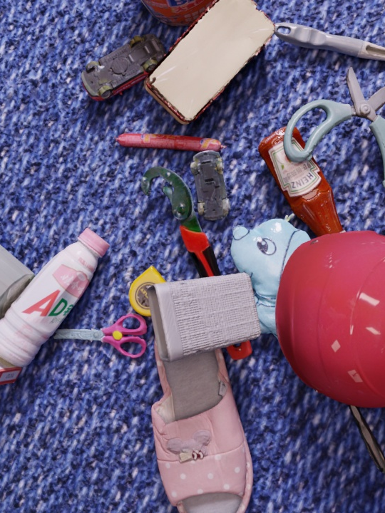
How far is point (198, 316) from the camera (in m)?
0.732
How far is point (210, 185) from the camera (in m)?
0.837
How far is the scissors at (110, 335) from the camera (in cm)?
86.7
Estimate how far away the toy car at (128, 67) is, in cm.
88.7
